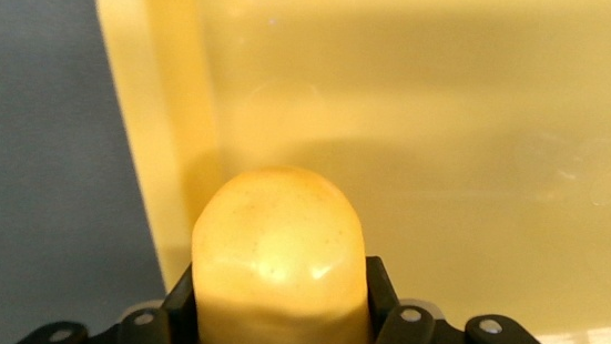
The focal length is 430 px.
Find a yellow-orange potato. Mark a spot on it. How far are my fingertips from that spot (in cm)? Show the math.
Where the fingertips would meet: at (289, 296), depth ≈ 16.4 cm
Yellow-orange potato: at (277, 251), depth ≈ 12.1 cm
Forward = object depth − fingertip depth = 12.1 − 16.4 = -4.3 cm
Right of the fingertips ≈ -0.1 cm
Down from the fingertips ≈ -2.9 cm
Distance = √(forward² + right² + down²) = √((-4.3)² + (-0.1)² + (-2.9)²) = 5.2 cm
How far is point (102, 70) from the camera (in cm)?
16.1
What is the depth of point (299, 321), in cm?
11.8
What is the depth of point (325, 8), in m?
0.156
